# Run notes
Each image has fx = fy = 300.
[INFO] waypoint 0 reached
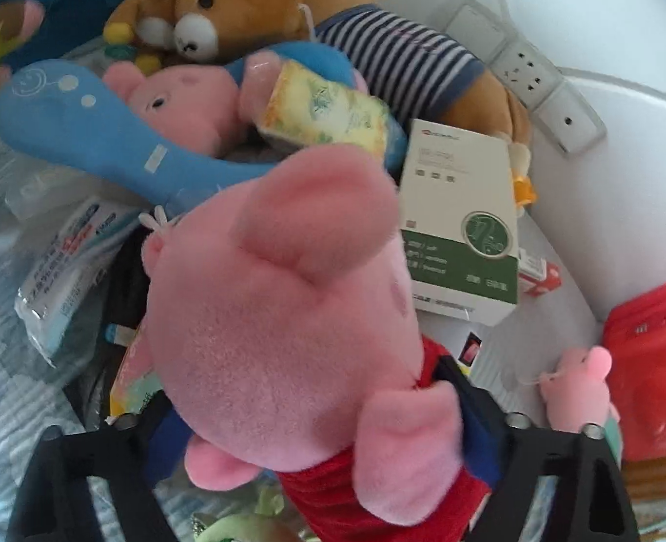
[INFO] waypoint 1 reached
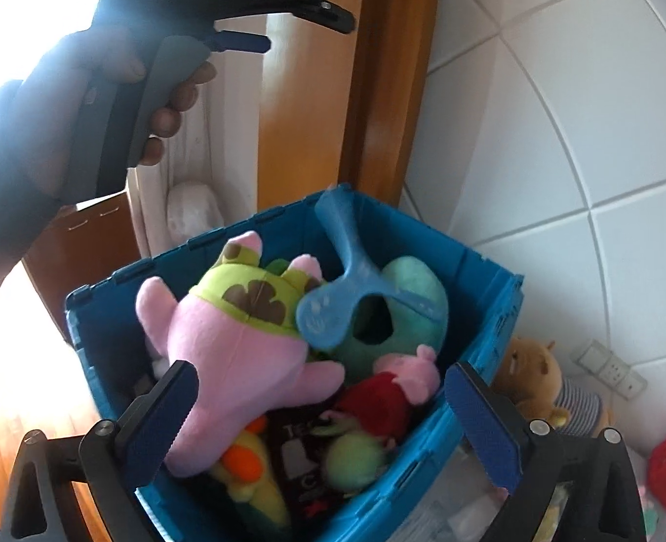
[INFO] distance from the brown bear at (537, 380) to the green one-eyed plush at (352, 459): 43 cm.
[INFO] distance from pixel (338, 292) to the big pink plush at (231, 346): 13 cm.
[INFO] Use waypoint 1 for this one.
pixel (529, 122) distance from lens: 47 cm.
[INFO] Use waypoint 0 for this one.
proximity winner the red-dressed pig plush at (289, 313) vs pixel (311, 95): The red-dressed pig plush at (289, 313).
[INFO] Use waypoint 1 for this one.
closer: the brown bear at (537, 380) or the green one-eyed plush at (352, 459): The green one-eyed plush.
